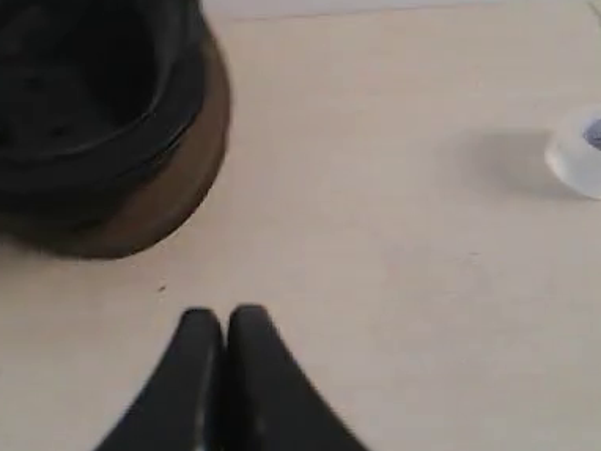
Which has the larger distance to the camera, the point at (600, 238) or the point at (453, 437)? The point at (600, 238)
Which has the larger distance to the camera, the helmet at (27, 71) or the point at (170, 145)? The helmet at (27, 71)
Which has the larger distance to the camera, the point at (117, 187) or the point at (169, 219)? The point at (169, 219)
Which has the larger distance to the camera, the point at (2, 104) or the point at (10, 382)? The point at (2, 104)
